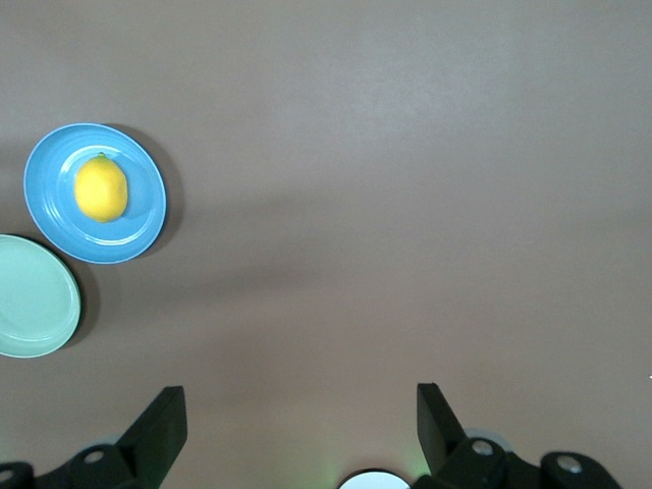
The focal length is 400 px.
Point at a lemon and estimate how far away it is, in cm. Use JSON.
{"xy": [101, 189], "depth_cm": 50.8}
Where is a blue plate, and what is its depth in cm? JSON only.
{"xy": [138, 219], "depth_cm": 57.2}
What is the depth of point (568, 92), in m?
0.531
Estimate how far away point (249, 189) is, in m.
0.569
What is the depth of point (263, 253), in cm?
59.3
